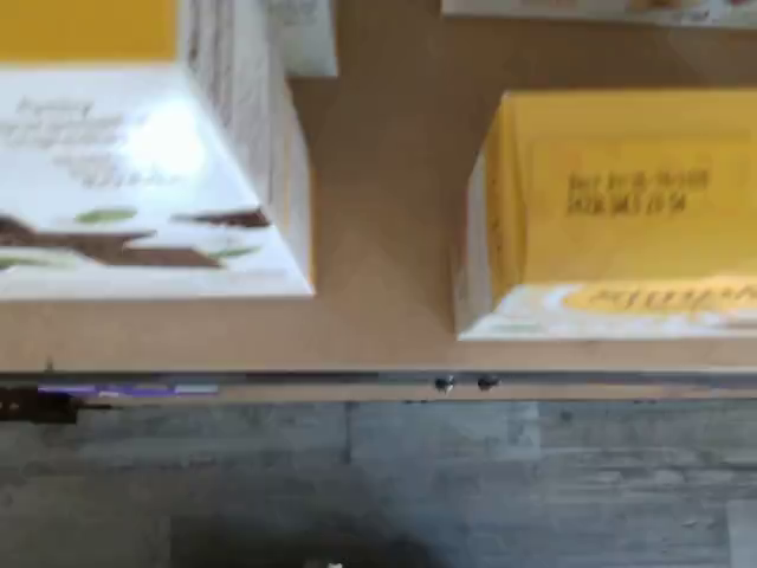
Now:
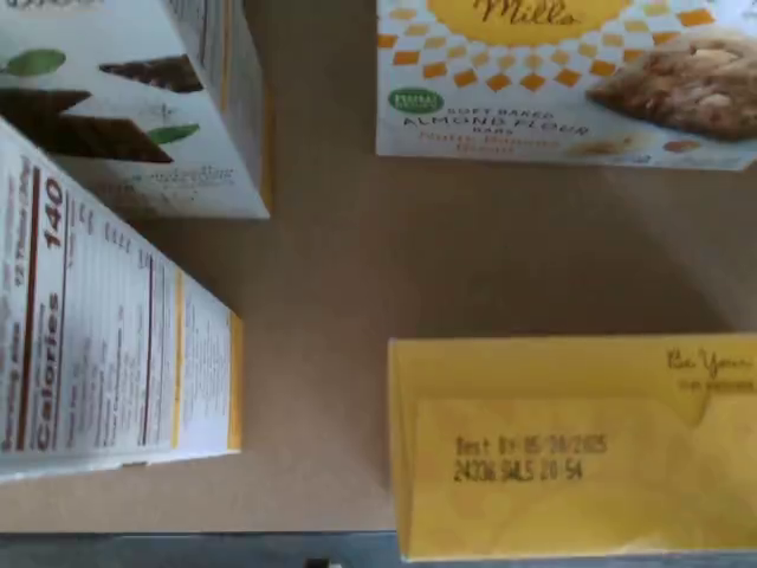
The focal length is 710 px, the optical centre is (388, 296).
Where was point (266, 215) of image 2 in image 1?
[335, 74]
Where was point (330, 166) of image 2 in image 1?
[394, 26]
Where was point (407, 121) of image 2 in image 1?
out of view
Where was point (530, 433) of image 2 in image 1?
[637, 171]
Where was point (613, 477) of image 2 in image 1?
[715, 210]
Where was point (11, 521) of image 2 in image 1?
[99, 361]
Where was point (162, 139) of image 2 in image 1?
moved
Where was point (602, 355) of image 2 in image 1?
[703, 104]
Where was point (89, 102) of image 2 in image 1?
moved
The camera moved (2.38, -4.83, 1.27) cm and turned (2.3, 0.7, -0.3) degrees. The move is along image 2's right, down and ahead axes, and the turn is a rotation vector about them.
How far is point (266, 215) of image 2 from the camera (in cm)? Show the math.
Same point in image 1: (335, 74)
Lens distortion: small
Corrected for the turn = (335, 74) rotated by (-2.3, -0.7, 0.3) degrees = (328, 104)
Disparity in y = 104 - 215 = -111 px
Pixels from centre = 104 - 296 = -192 px
Depth = (focal length * move down - pixels from centre * move ahead) / disparity = (710 * (-4.83) - (-192) * 1.27) / (-111) = (-3429.3 - (-243.84)) / (-111) = -3185.46 / (-111) = 28.7 cm
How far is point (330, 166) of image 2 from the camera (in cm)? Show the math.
Same point in image 1: (394, 26)
Lens distortion: small
Corrected for the turn = (394, 26) rotated by (-2.3, -0.7, 0.3) degrees = (387, 58)
Disparity in y = 58 - 166 = -108 px
Pixels from centre = 58 - 296 = -238 px
Depth = (focal length * move down - pixels from centre * move ahead) / disparity = (710 * (-4.83) - (-238) * 1.27) / (-108) = (-3429.3 - (-302.26)) / (-108) = -3127.04 / (-108) = 29.0 cm
